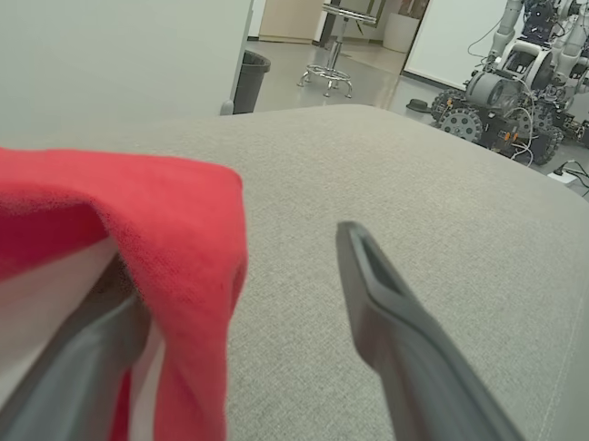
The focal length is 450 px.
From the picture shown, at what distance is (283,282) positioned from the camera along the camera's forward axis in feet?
1.03

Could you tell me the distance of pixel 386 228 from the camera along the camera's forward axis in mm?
435

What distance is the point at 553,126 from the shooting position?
7.984ft

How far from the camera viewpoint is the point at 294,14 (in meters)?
3.47

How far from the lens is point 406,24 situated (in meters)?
3.95

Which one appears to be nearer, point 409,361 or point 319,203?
point 409,361

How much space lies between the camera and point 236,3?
1.00m

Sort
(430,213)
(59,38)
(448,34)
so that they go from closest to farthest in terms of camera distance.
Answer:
(430,213), (59,38), (448,34)

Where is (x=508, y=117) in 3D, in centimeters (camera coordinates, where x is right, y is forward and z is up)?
(103.8, 230.1, 50.8)

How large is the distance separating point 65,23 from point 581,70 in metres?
2.89

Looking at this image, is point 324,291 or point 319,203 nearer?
point 324,291

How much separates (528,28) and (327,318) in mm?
2472

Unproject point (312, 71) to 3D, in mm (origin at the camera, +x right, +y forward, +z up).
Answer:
(109, 2769, 931)

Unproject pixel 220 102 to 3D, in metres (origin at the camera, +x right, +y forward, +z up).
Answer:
(-0.191, 1.128, 0.305)

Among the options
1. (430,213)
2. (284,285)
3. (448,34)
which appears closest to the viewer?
(284,285)

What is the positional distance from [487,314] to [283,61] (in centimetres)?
297.0

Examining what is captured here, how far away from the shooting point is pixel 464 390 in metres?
0.07

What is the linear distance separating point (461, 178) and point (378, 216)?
0.844 feet

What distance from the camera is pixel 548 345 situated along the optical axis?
1.261 ft

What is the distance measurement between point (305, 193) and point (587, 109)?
3098 mm

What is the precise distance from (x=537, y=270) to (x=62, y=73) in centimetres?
77.3

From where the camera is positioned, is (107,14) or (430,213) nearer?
(430,213)

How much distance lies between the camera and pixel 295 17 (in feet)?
11.54
